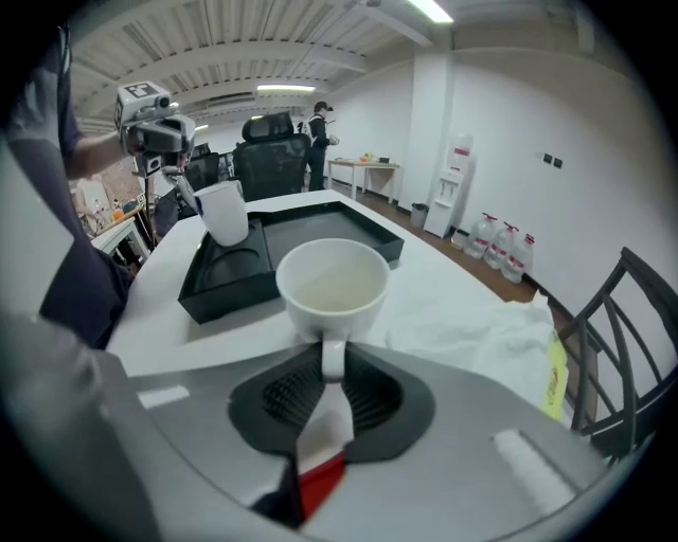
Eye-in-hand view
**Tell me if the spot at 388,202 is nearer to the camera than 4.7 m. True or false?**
true

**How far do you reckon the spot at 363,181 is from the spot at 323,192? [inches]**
roughly 138.6 in

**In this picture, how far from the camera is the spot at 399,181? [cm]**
roughly 269.3 cm

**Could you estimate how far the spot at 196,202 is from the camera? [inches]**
roughly 7.0 in

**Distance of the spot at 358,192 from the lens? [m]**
roughly 3.696 m

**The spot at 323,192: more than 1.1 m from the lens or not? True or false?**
false

